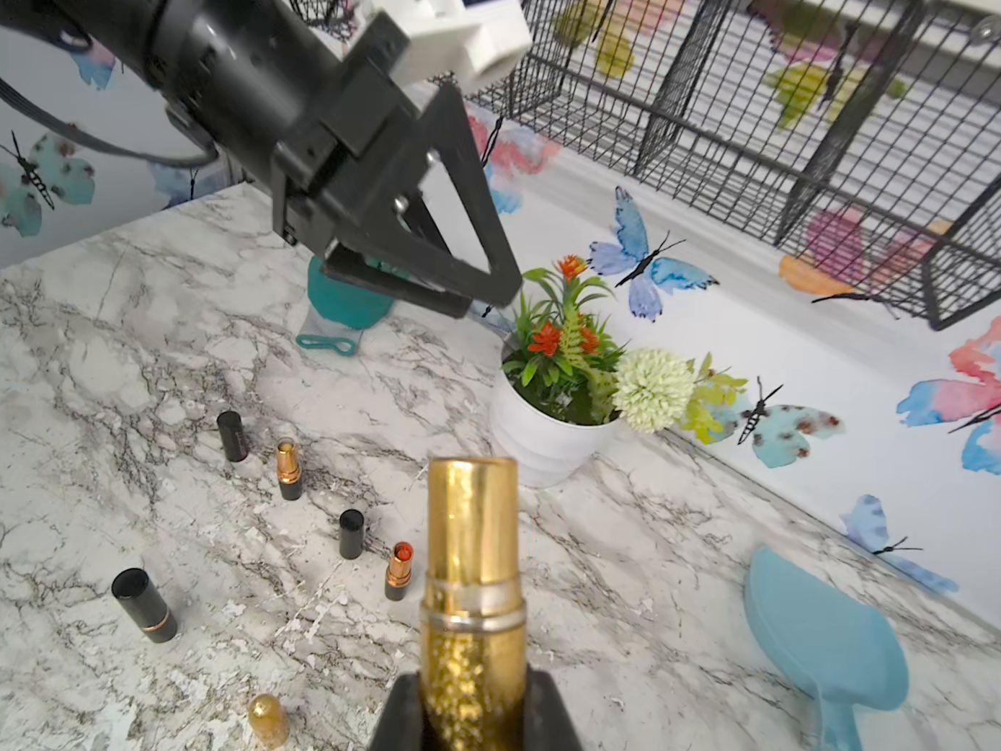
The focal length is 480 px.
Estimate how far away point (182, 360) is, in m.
0.509
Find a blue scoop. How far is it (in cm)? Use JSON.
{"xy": [824, 638], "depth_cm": 44.8}
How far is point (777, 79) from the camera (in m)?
0.393
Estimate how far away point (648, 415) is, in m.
0.377
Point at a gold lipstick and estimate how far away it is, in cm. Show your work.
Pixel: (473, 599)
Endpoints: (421, 650), (525, 650)
Size in pixels = 525 - 421 = 104 px
Actual size ~ 1.8 cm
Distance from the camera = focal length * actual size / size in pixels = 480 * 1.8 / 104 = 8.3 cm
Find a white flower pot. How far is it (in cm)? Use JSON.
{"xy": [550, 445], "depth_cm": 42.6}
